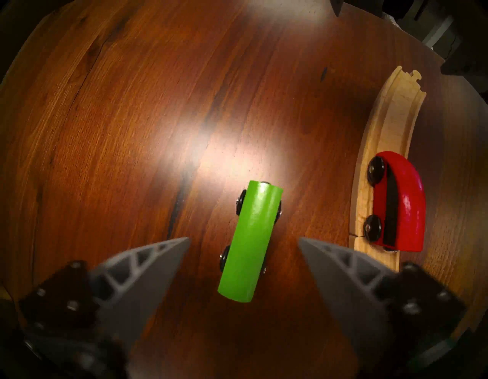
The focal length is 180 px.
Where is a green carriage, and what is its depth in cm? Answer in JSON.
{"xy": [249, 244], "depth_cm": 10.6}
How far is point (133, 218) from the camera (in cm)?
14.8
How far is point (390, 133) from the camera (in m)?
0.134
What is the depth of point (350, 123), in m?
0.149
